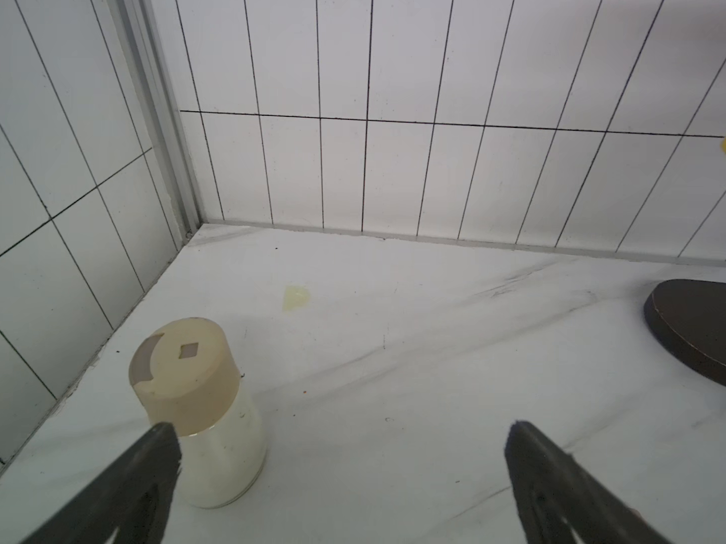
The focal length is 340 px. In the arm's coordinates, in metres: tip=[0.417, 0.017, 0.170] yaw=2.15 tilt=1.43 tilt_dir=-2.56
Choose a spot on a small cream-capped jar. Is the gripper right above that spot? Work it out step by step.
Small cream-capped jar: at (201, 396)
Going straight down, the gripper lands: below the image
Offset right in the image ~ -0.065 m
Offset up in the image ~ 0.047 m
Image right, in the arm's axes = (cos(yaw), sin(yaw)) = (cos(2.15), sin(2.15)) = (-0.547, 0.837)
Image up, in the arm's axes = (-sin(yaw), cos(yaw)) = (-0.837, -0.547)
Move = offset right * image right + offset up * image up = -0.065 * (-0.547, 0.837) + 0.047 * (-0.837, -0.547) = (-0.004, -0.080) m
Target = tip + move = (0.417, 0.017) + (-0.004, -0.080) = (0.413, -0.063) m
Distance to move = sqrt((-0.004)**2 + (-0.080)**2) = 0.080 m
Lined up (within 0.02 m)? 0.080 >= 0.02, so no
